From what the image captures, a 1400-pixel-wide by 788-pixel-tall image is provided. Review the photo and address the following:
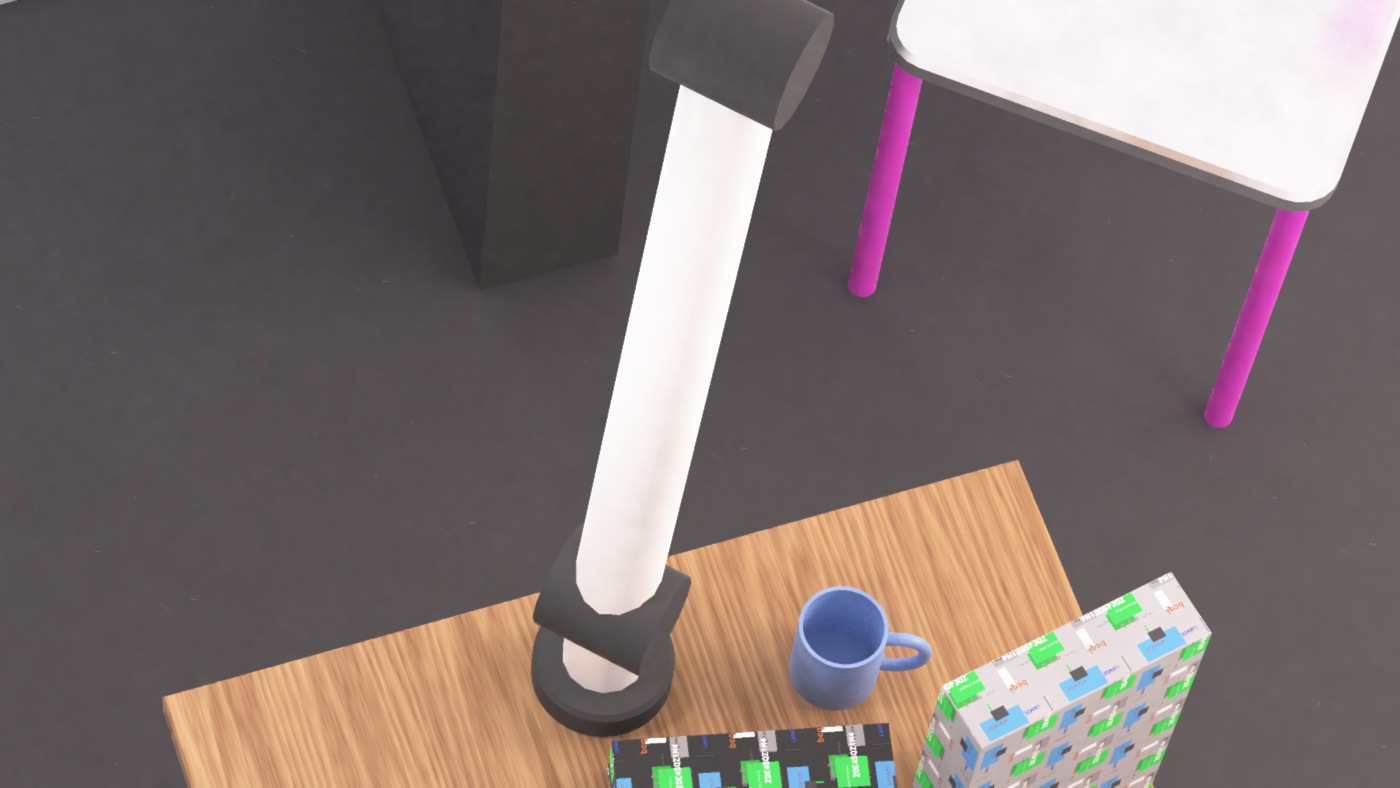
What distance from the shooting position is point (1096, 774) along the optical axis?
3688 millimetres

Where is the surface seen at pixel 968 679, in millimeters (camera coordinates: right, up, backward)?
(188, -200, -3517)

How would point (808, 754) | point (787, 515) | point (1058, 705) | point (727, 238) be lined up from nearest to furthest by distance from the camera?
point (727, 238)
point (1058, 705)
point (808, 754)
point (787, 515)

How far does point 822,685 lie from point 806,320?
1277mm

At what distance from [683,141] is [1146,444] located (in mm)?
1845

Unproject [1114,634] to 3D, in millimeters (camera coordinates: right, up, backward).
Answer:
(292, -170, -3542)

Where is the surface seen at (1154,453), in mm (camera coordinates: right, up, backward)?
(451, -59, -4990)

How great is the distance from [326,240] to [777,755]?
1.423 metres

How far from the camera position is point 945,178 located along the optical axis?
512.0 cm

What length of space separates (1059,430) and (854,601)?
122.6cm

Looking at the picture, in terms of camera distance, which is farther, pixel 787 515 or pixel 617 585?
pixel 787 515

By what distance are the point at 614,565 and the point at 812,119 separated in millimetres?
1592

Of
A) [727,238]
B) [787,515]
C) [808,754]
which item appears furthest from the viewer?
[787,515]

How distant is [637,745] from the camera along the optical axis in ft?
12.259

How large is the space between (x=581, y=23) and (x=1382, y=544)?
3.232 ft

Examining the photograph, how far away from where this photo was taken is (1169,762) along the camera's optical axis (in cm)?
483.3

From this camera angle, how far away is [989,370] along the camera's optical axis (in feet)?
16.467

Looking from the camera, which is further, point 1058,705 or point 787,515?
point 787,515

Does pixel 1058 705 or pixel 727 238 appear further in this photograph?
pixel 1058 705

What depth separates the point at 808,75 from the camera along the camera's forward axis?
10.415ft

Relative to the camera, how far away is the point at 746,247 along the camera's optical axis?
506.4 centimetres

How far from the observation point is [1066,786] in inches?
144.64

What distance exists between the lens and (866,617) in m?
3.808
